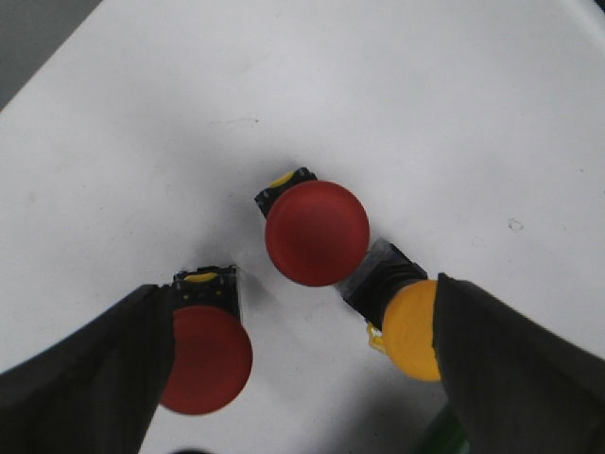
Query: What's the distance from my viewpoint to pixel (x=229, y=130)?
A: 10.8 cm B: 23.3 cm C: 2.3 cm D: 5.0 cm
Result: B
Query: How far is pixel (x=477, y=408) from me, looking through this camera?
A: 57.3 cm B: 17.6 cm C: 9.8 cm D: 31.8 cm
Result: C
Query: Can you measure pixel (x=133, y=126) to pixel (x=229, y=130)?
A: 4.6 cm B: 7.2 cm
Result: A
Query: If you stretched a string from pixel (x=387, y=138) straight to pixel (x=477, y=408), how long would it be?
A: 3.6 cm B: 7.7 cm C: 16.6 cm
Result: C
